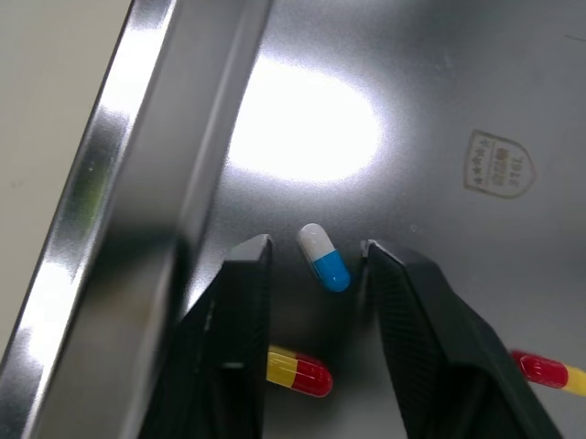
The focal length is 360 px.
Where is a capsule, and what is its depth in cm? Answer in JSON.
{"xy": [324, 258], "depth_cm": 10.6}
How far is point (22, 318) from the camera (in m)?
0.078
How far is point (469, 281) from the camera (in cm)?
11.1
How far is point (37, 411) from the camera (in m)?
0.077
